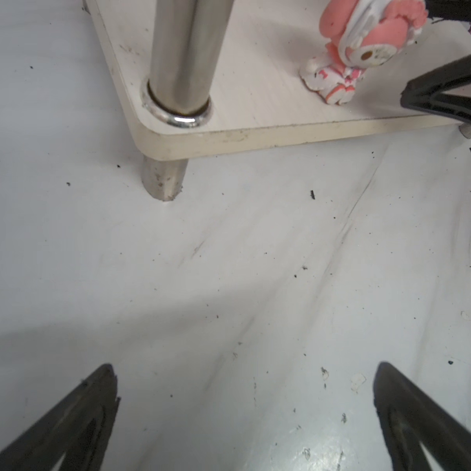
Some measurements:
Question: If the centre marker had to be moved to sit on the toy, should the marker go right or left?
Answer: Right

Question: Moving the toy the greatest distance sideways to touch a side border, which border, left or right, would it touch?
Answer: Left

